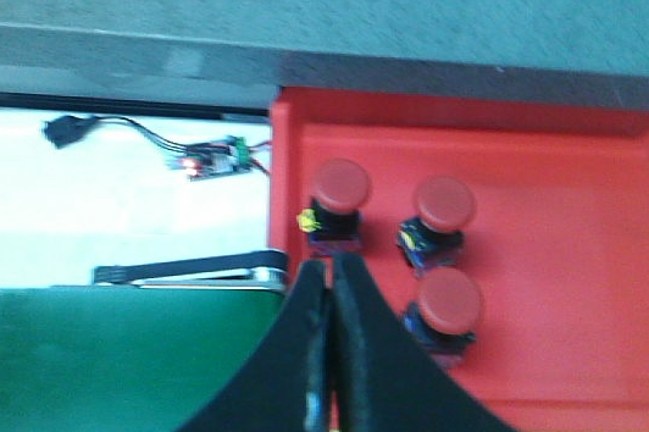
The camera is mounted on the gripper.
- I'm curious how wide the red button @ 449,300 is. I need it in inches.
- 1.4 inches
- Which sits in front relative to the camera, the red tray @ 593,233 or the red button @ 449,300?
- the red button
